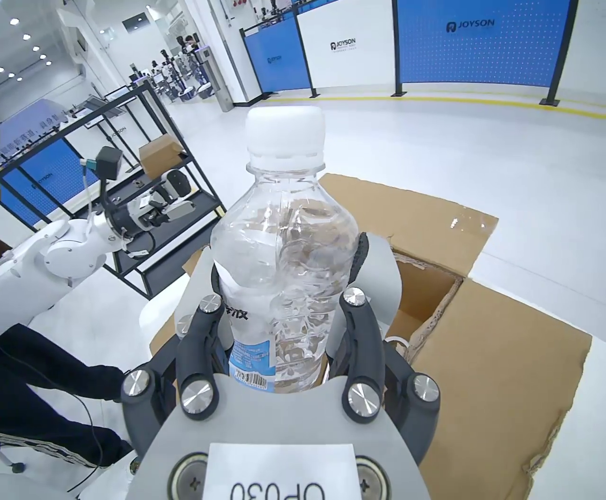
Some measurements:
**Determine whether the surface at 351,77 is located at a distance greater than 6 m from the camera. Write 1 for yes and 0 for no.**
0

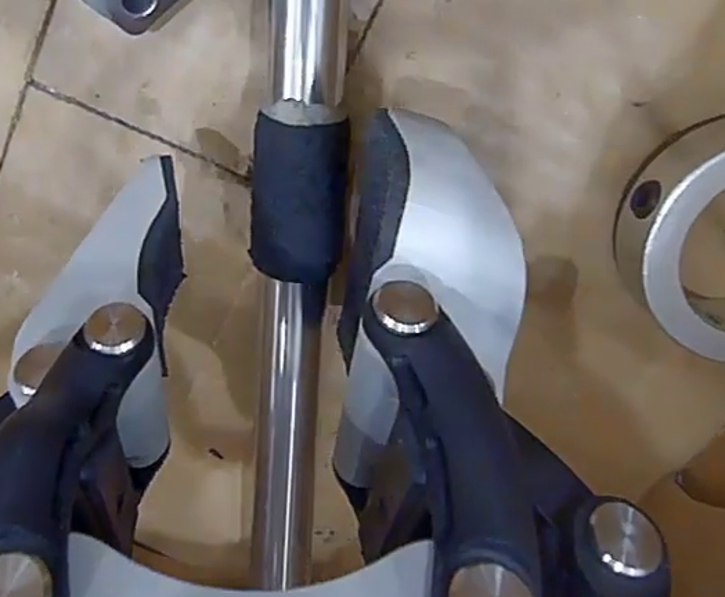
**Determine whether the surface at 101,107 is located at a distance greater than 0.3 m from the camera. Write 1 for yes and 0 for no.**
1

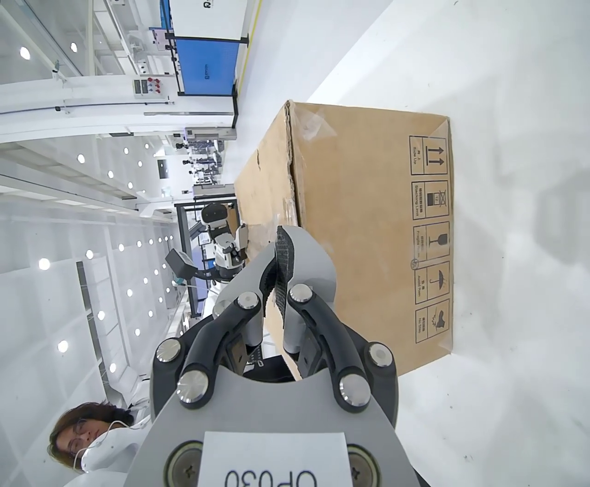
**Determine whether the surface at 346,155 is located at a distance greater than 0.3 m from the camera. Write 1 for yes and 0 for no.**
0

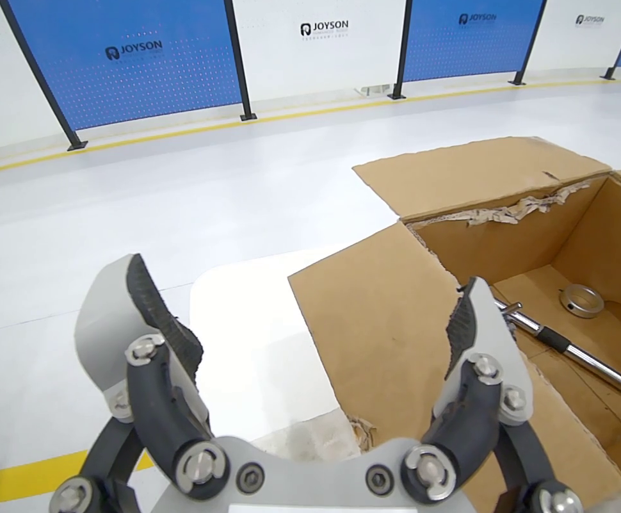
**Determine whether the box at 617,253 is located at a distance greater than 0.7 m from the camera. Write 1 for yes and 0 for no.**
0

